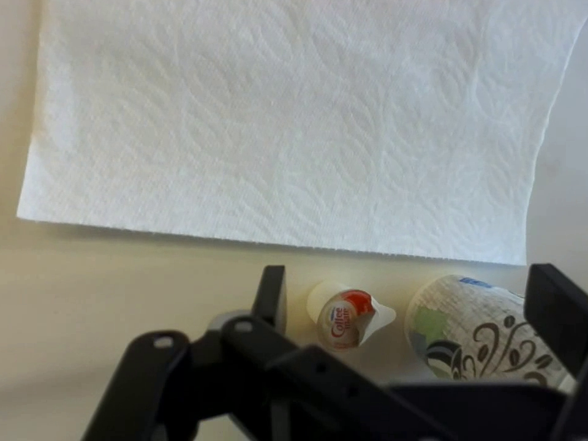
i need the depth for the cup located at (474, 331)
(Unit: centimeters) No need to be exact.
22 centimeters
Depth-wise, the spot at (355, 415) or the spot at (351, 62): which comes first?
the spot at (355, 415)
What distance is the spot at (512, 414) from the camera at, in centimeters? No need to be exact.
8 centimeters
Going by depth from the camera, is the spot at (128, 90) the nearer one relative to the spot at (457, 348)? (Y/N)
Y
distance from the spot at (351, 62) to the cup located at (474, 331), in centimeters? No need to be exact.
15 centimeters
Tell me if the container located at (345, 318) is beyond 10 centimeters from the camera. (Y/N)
Y
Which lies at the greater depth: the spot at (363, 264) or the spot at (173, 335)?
the spot at (363, 264)
